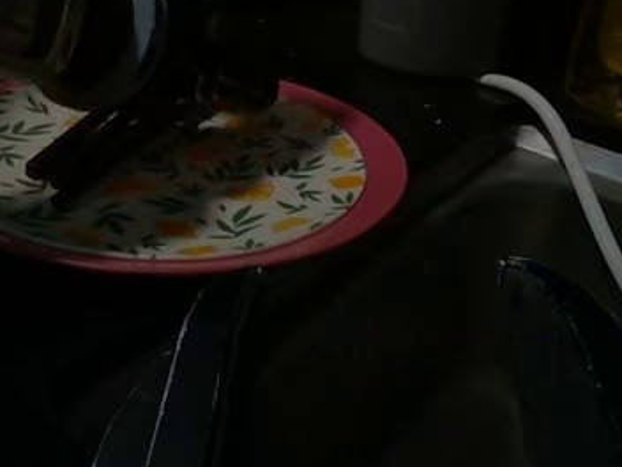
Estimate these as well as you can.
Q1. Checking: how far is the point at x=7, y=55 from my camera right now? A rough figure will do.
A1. The point at x=7, y=55 sits about 10 in away.

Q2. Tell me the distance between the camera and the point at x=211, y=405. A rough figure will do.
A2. 3 in from the camera.

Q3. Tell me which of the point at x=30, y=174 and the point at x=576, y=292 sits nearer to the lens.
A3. It's the point at x=576, y=292.

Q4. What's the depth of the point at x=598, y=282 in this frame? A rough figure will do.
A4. Close to 18 in.

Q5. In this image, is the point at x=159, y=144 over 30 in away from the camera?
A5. no

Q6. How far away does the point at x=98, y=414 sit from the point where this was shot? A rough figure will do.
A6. It's about 9 in away.

